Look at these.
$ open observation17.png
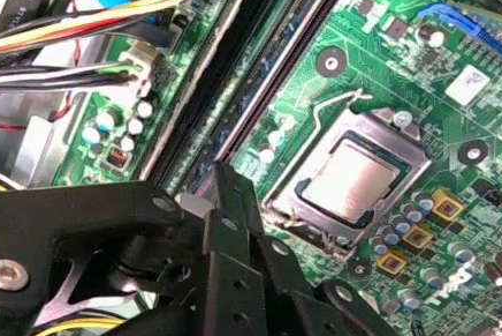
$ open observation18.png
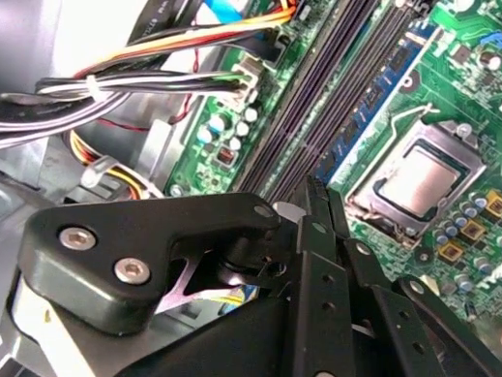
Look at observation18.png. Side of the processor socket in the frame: right.
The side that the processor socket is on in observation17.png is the right.
